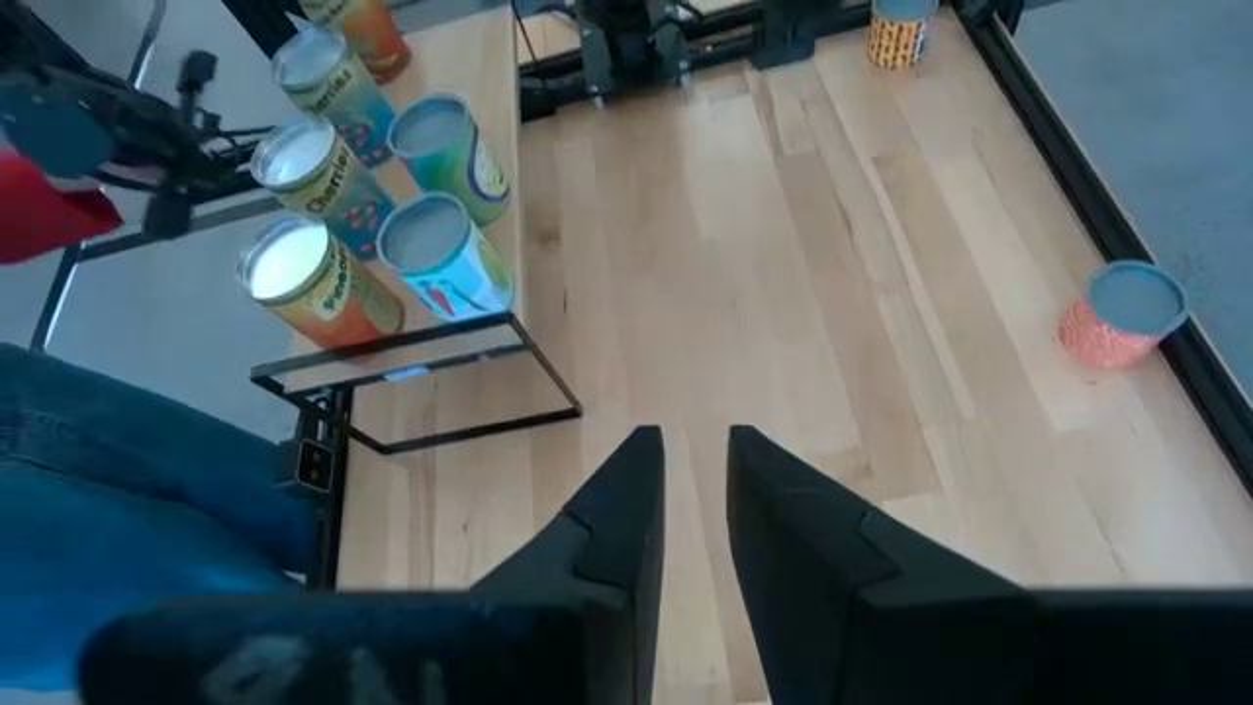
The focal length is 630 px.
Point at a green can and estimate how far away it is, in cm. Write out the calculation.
Location: (433, 136)
Endpoints: (413, 104), (490, 220)
Size in pixels = sqrt((490 - 413)**2 + (220 - 104)**2) = 139 px
Actual size ~ 10.1 cm
Depth = focal length * actual size / size in pixels = 630 * 10.1 / 139 = 45.8 cm
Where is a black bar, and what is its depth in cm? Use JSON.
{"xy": [1216, 394], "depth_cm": 46.3}
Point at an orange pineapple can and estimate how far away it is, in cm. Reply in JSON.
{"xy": [363, 32], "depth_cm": 58.8}
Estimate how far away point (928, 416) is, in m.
0.514
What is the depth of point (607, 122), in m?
0.753
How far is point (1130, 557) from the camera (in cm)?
43.8
